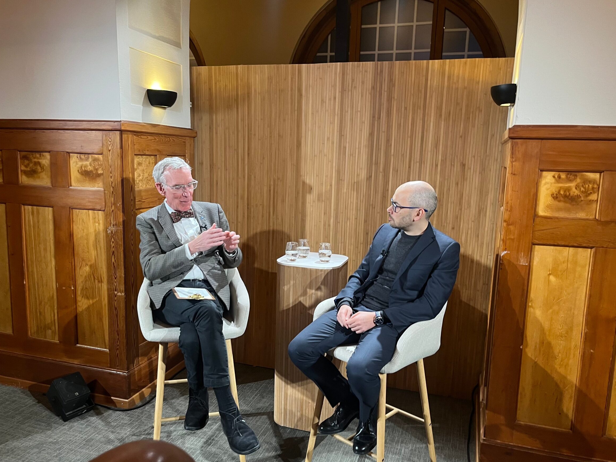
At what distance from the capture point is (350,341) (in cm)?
242

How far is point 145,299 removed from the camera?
2.57 meters

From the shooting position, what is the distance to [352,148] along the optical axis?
10.6 ft

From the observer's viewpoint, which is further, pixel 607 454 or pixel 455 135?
pixel 455 135

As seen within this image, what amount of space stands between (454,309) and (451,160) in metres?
0.96

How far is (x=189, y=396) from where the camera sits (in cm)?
259

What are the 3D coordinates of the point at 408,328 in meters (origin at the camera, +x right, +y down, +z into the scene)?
(0.46, 0.44, 2.26)

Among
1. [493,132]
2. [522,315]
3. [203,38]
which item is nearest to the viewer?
[522,315]

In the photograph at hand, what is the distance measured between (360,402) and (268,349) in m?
1.50

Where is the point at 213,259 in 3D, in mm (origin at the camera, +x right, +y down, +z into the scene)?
(-517, 156, 2718)

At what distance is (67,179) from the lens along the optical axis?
9.91ft

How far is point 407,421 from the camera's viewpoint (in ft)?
9.88

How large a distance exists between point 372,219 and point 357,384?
1.31 meters

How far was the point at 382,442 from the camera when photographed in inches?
87.0

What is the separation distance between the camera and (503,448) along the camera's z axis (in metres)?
2.53

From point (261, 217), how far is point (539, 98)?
6.28 feet

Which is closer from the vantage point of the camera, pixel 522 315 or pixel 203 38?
pixel 522 315

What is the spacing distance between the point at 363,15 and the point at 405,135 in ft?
7.44

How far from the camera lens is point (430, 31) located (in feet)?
15.3

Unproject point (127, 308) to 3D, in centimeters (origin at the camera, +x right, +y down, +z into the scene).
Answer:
(-112, 48, 308)

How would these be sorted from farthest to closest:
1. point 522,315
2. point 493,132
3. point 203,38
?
point 203,38 > point 493,132 > point 522,315

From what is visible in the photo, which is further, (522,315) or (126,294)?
(126,294)

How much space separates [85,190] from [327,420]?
6.34 ft
